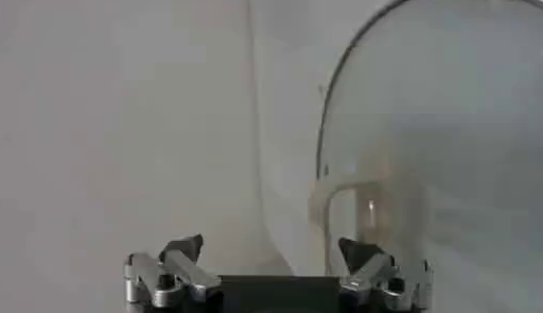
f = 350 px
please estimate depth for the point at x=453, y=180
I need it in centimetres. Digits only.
19.5
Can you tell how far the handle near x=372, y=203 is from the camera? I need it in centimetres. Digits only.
27.6
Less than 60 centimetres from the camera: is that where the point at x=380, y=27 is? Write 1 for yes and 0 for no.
1
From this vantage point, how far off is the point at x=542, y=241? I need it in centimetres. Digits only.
15.2
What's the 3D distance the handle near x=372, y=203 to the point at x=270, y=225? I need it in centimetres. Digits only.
37.0
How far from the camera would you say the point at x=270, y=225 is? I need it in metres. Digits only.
0.626
